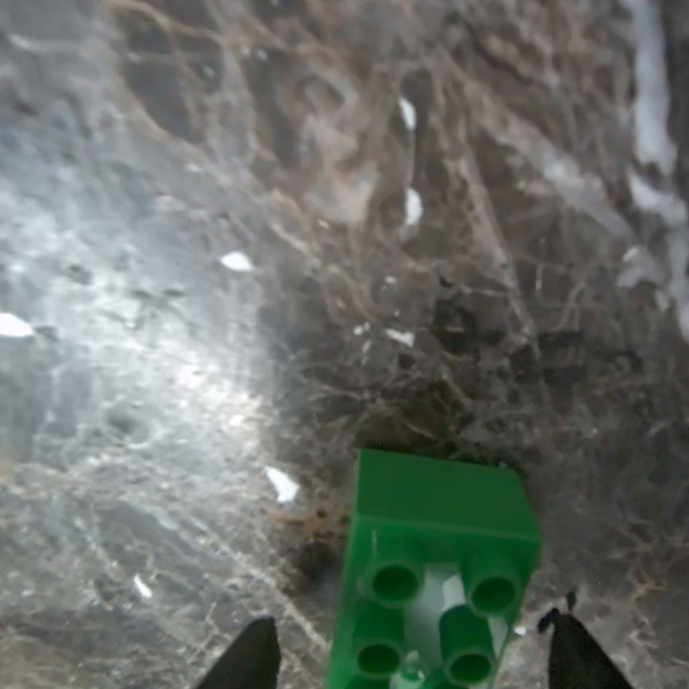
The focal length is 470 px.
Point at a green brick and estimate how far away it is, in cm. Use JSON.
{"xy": [445, 539], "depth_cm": 7.6}
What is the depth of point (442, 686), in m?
0.088
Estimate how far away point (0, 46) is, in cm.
6.4
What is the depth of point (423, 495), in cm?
8.1
